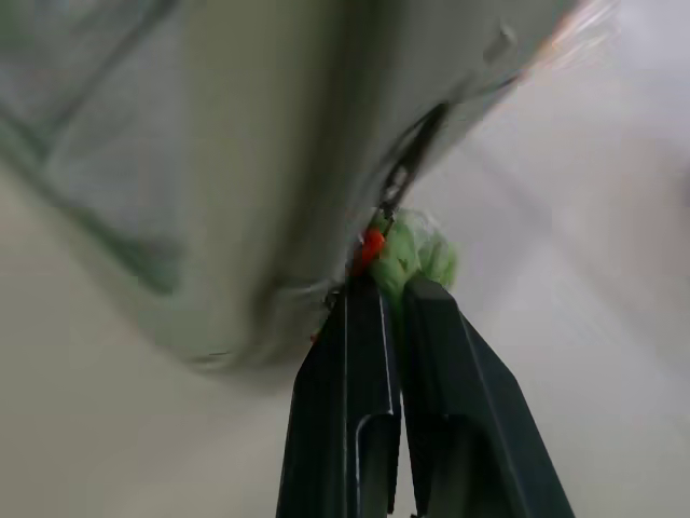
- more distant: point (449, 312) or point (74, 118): point (74, 118)
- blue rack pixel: Not visible
